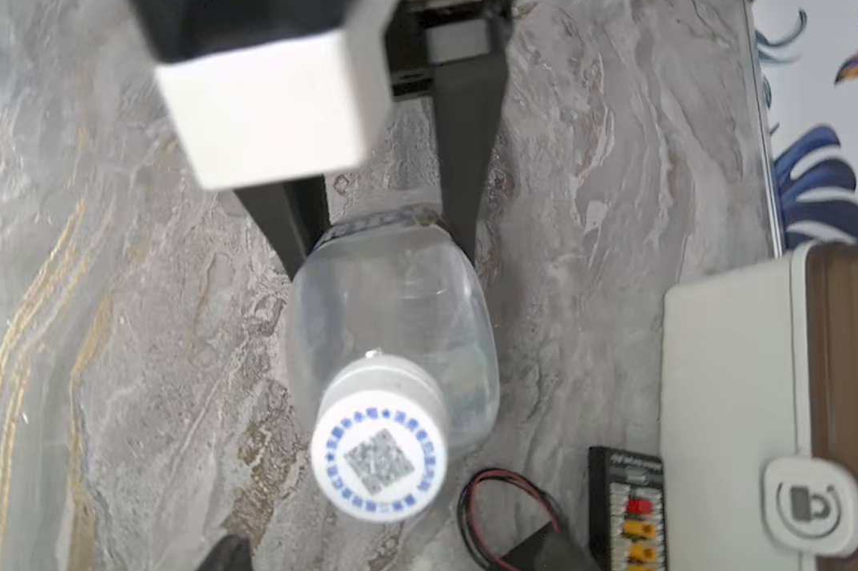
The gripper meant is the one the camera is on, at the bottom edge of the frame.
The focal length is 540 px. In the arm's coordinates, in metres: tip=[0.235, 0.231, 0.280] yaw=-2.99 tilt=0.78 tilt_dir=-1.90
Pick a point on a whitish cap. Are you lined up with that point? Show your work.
Whitish cap: at (377, 456)
Going straight down, the gripper lands at: (222, 433)
Gap right in the picture: about 0.000 m
Gap up in the picture: about 0.015 m, after correcting for the viewing angle (in raw pixels, the point is below the landing spot)
Picture right, in the arm's axes = (cos(yaw), sin(yaw)) = (cos(-2.99), sin(-2.99)) = (-0.989, -0.151)
Picture up, in the arm's axes = (-sin(yaw), cos(yaw)) = (0.151, -0.989)
Move = gap right * picture right + gap up * picture up = 0.000 * (-0.989, -0.151) + 0.015 * (0.151, -0.989) = (0.002, -0.015) m
New position = tip + move = (0.235, 0.231) + (0.002, -0.015) = (0.237, 0.216) m
Distance to move = sqrt(0.002^2 + (-0.015)^2) = 0.015 m
Lined up (within 0.02 m)? 0.015 < 0.02, so yes
